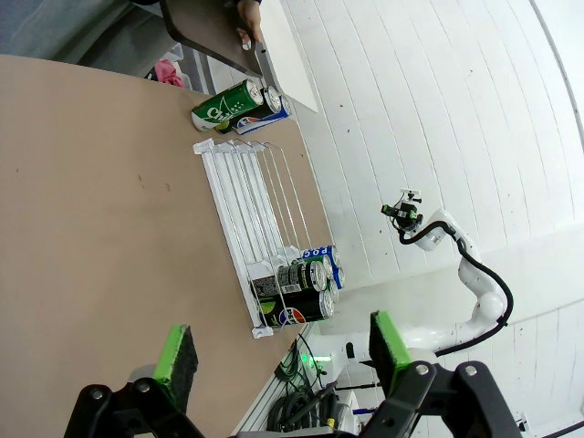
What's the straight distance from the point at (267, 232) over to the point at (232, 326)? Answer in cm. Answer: 25.9
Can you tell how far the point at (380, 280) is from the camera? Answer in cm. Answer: 177.0
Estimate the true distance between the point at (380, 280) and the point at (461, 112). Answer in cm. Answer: 99.3
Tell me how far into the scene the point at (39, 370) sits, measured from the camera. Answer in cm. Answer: 22.7
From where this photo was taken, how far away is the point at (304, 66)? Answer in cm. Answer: 161.2
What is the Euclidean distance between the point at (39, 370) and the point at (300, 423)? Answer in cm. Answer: 90.8
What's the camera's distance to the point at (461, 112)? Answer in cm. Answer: 142.8
